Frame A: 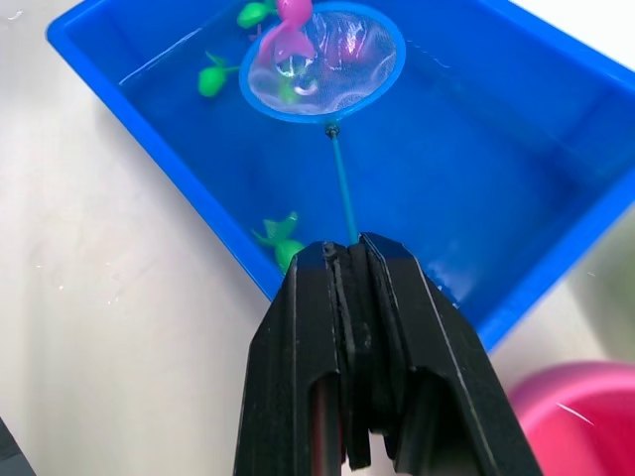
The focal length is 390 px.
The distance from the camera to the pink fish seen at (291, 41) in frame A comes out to 18.6 centimetres.
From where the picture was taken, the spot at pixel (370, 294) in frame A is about 7.2 centimetres away.
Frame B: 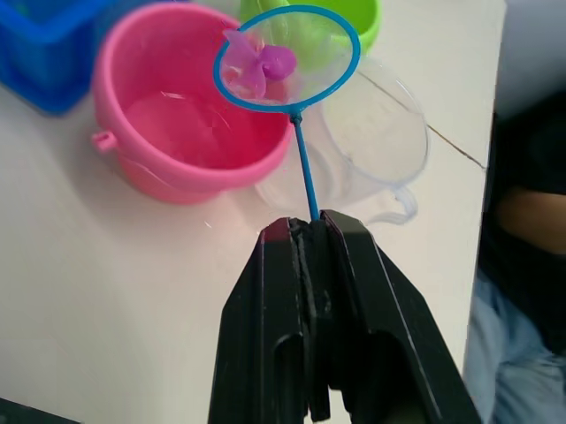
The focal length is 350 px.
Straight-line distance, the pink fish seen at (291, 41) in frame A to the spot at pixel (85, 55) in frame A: 15.3 centimetres.
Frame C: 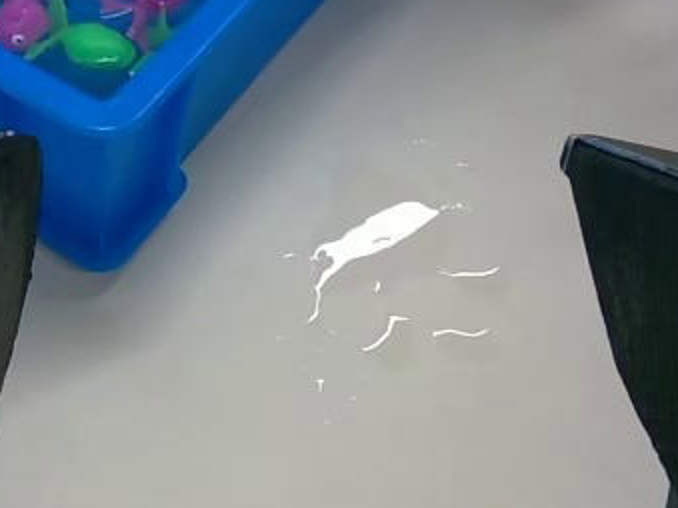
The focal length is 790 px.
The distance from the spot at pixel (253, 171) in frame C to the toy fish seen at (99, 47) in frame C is 6.9 centimetres.
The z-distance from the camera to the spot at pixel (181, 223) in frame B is 24.7 centimetres.
